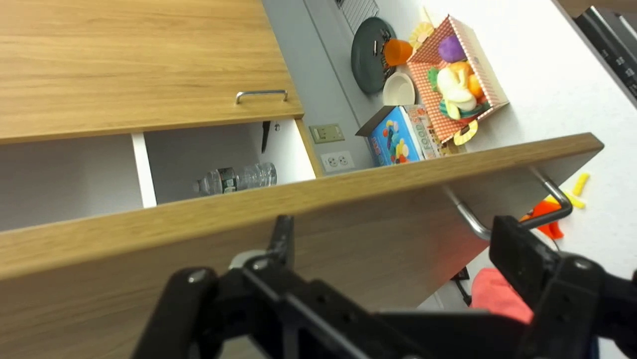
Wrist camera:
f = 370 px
Operator: Is the spot at pixel (x=195, y=148) less than 68 centimetres out from the lens? (yes/no)
Robot: No.
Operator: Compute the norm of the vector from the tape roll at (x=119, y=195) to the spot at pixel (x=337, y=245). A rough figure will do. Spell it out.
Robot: Not in frame.
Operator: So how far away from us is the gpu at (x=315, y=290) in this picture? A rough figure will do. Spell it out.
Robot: No gpu in this image.
Operator: does the spot at pixel (x=219, y=216) sit further than 7 centimetres away from the lens
(yes/no)
Robot: Yes.
